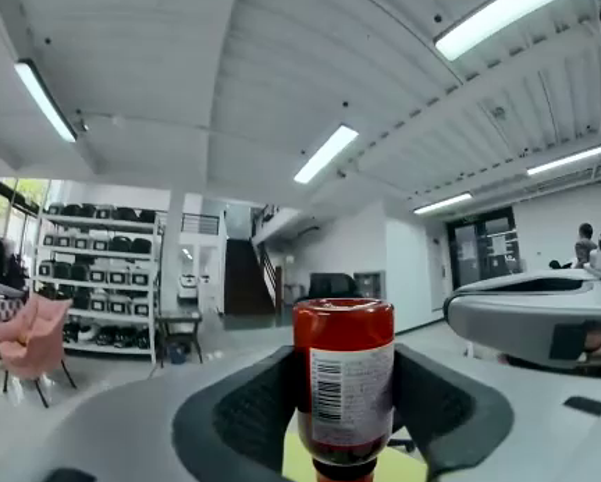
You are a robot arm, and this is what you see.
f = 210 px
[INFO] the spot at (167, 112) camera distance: 6.4 ft
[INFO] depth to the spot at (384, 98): 5.5 ft
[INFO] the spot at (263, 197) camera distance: 12.7 ft
